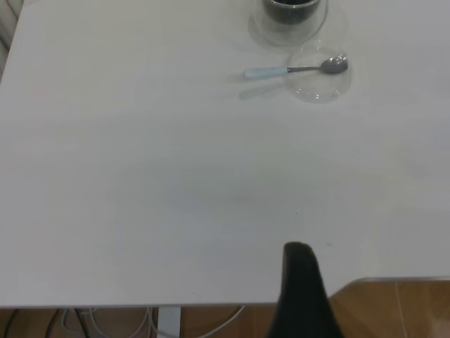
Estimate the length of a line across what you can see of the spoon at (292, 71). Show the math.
Physical size ≈ 13.5 cm
Edge pixels: (245, 78), (347, 63)
Size in the image = √((347 - 245)² + (78 - 63)²) = 103 px
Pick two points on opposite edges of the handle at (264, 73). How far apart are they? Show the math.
Physical size ≈ 5.8 cm
Edge pixels: (243, 74), (287, 72)
Size in the image = √((287 - 243)² + (74 - 72)²) = 44 px
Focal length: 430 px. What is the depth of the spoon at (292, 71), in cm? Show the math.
Depth = focal length · physical size / size in the image = 430 · 13.5 / 103 = 56.4 cm
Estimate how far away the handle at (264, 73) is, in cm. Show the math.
Depth = focal length · physical size / size in the image = 430 · 5.8 / 44 = 56.7 cm
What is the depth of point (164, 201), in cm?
49.9
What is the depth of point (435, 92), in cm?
54.7
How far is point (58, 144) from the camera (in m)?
0.534
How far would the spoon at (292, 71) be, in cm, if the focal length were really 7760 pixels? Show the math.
Depth = focal length · physical size / size in the image = 7760 · 13.5 / 103 = 1017.1 cm
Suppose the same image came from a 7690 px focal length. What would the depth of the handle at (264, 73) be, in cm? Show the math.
Depth = focal length · physical size / size in the image = 7690 · 5.8 / 44 = 1013.7 cm
